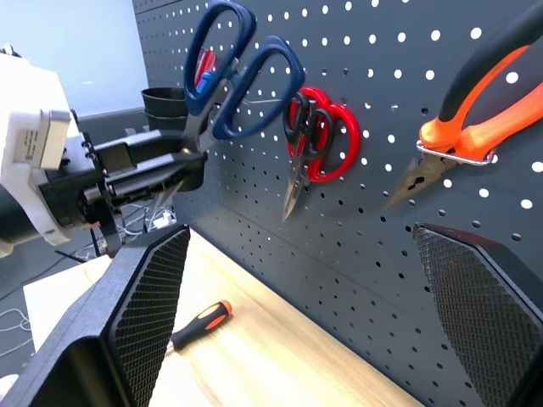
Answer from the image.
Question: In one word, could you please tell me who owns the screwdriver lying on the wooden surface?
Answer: Unknown

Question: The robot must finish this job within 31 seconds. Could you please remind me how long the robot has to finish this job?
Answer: The robot has 31 seconds to finish the job.

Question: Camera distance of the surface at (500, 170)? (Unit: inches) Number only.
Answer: 8.0

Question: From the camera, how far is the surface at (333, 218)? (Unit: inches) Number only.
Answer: 13.2

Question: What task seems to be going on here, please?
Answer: Handling tools at a pegboard

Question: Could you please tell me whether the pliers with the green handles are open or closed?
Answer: The pliers' handles are actually orange and black, not green.

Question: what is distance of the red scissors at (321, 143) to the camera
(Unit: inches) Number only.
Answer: 11.8

